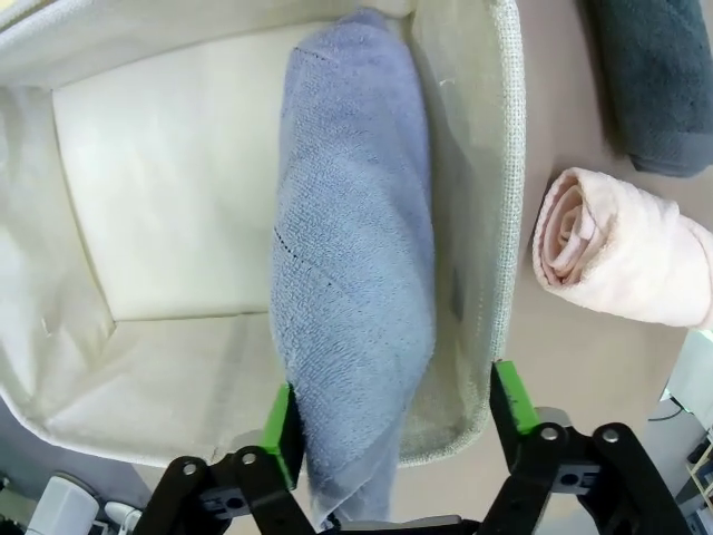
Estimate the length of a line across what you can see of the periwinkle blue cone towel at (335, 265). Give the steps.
Real span ≈ 6.1 cm
Endpoints: (273, 267), (434, 264)
Apparent span = √((434 − 273)² + (267 − 264)²) = 161 px
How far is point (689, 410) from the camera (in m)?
0.461
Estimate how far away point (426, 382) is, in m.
0.215
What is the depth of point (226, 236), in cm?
27.1
